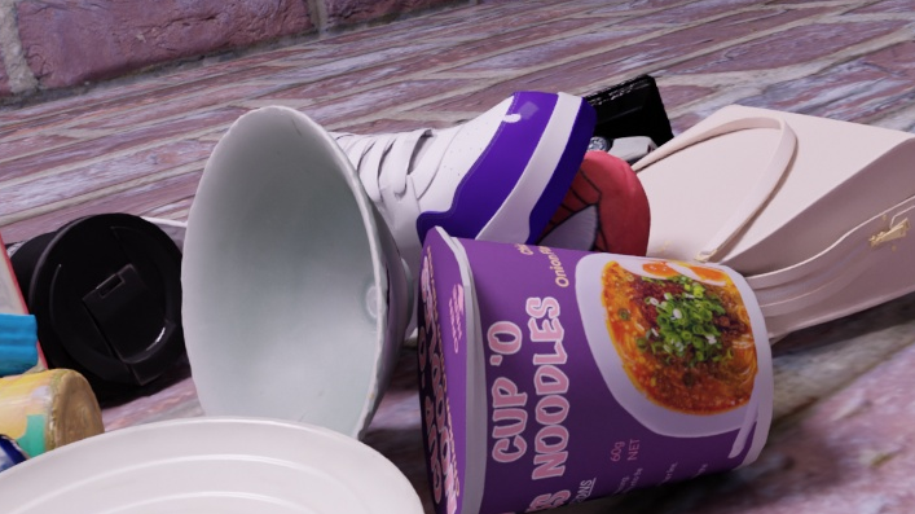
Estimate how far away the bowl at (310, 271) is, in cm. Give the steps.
Edges: (293, 108), (293, 422)
Real size ≈ 14.0 cm
Size in pixels = 422 - 108 = 314 px
Focal length ≈ 1190 px
Distance from the camera = focal length × real size / size in pixels = 1190 × 14.0 / 314 = 53.1 cm
